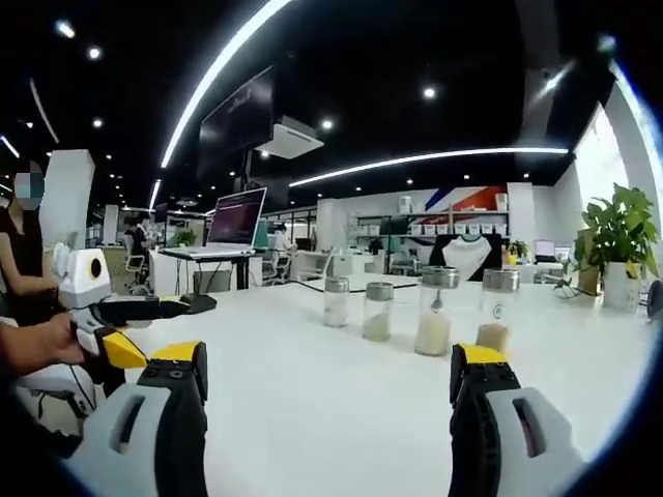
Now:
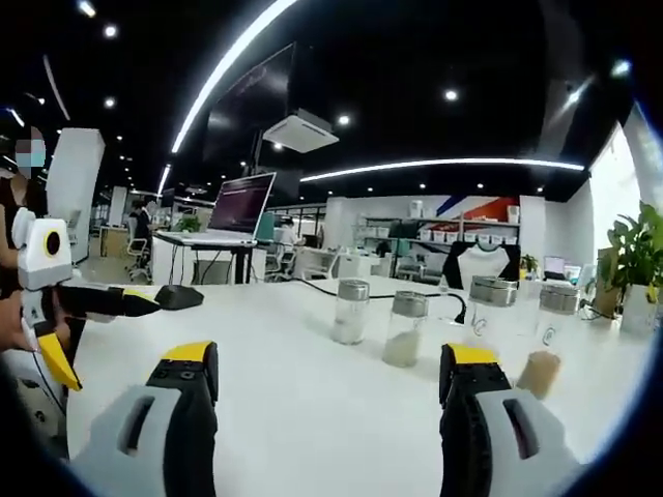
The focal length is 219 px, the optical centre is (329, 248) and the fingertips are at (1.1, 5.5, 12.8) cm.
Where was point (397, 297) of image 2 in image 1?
[368, 287]
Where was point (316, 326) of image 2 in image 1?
[311, 317]
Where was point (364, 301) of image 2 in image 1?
[345, 293]
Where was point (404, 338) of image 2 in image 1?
[382, 321]
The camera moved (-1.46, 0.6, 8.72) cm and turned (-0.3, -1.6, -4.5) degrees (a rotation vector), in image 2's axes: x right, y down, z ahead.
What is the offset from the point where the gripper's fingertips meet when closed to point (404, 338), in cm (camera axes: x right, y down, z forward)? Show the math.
Match in image 1: (382, 321)
Lens distortion: too large to triangulate
Estimated depth ≈ 22.9 cm
Right of the camera ≈ 8.7 cm
Down from the camera ≈ 10.5 cm
From the fingertips = (right, down, depth) − fingertips = (8.7, 10.5, 22.9) − (1.1, 5.5, 12.8) = (7.6, 5.0, 10.1) cm
Between the fingers? no
